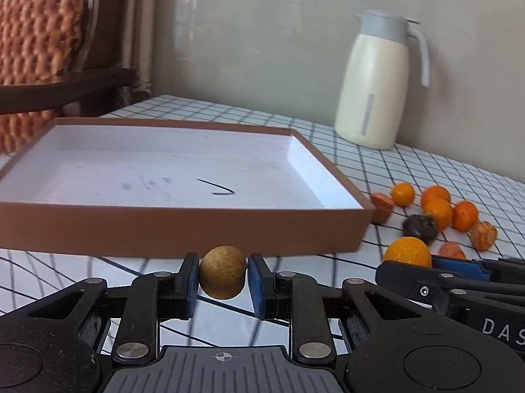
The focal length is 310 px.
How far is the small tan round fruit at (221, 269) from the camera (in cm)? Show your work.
True size ≈ 2.3 cm
Endpoints: (218, 299), (225, 246)
Size in the image = √((225 - 218)² + (299 - 246)²) = 53 px
Distance from the camera = focal length × true size / size in the image = 310 × 2.3 / 53 = 13.5 cm
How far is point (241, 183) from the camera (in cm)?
35.3
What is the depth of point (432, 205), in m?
0.30
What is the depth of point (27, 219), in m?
0.20
